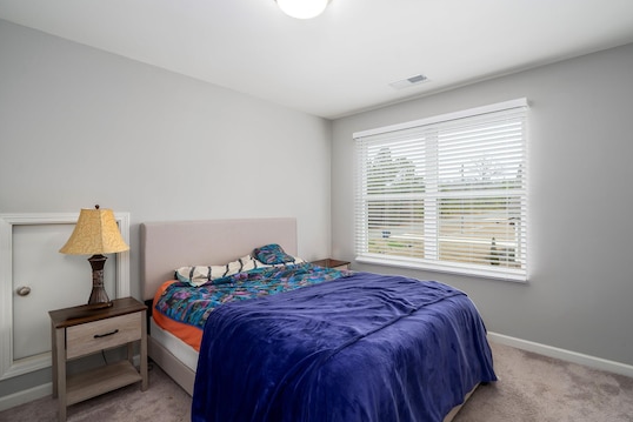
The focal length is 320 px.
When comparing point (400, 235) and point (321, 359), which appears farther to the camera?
point (400, 235)

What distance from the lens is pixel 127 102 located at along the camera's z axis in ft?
8.88

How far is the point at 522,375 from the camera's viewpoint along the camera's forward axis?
2.44m

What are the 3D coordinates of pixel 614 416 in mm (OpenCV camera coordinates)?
(1844, 1273, 1941)

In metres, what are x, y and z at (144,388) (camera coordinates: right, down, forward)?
(-1.21, 1.25, 2.29)

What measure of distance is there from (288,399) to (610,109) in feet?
10.2

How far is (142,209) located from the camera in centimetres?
278

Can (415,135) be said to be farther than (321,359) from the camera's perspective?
Yes

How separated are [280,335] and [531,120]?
2.85 meters

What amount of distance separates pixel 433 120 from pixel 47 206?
346 centimetres

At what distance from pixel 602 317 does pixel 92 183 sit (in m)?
4.15

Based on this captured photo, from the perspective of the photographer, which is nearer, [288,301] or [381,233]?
[288,301]

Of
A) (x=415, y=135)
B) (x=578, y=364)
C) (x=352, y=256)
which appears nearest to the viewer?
(x=578, y=364)

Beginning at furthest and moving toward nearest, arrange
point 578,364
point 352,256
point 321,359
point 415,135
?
point 352,256 > point 415,135 > point 578,364 > point 321,359

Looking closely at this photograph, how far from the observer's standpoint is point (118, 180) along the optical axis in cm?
265

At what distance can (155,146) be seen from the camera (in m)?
2.86

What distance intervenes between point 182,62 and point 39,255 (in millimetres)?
1829

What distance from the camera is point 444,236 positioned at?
343 cm

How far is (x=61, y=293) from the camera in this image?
2371mm

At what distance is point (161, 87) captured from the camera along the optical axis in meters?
2.89

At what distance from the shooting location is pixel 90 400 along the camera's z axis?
2206 millimetres

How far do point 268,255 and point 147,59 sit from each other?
2033mm

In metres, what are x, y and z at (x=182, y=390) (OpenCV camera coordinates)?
(-0.93, 1.26, 2.28)
